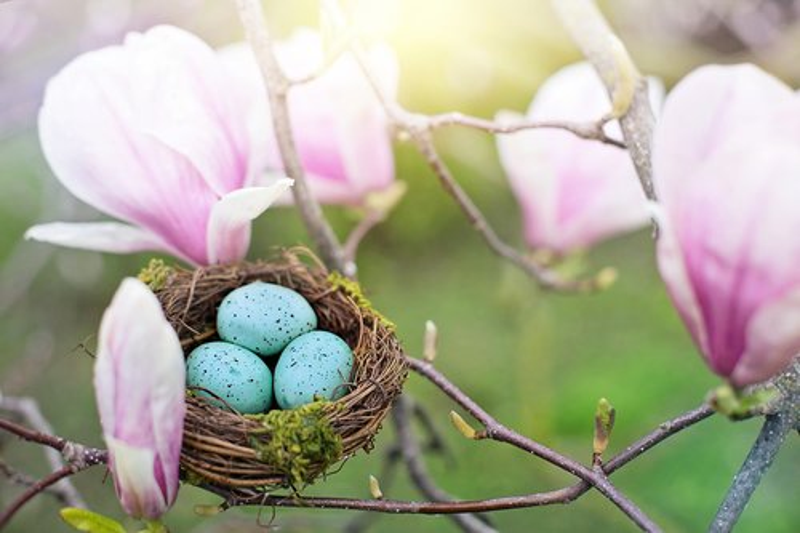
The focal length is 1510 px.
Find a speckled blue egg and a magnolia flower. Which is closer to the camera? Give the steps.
Speckled blue egg: at (264, 317), depth ~ 51.9 cm
Magnolia flower: at (154, 151), depth ~ 46.5 cm
Compare the depths: 46.5 < 51.9
Answer: magnolia flower
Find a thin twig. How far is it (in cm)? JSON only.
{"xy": [453, 186], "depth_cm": 51.0}
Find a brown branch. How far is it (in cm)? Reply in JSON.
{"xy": [479, 503], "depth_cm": 42.0}
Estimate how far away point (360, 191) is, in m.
0.594
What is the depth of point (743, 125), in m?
0.375
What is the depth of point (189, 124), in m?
0.464
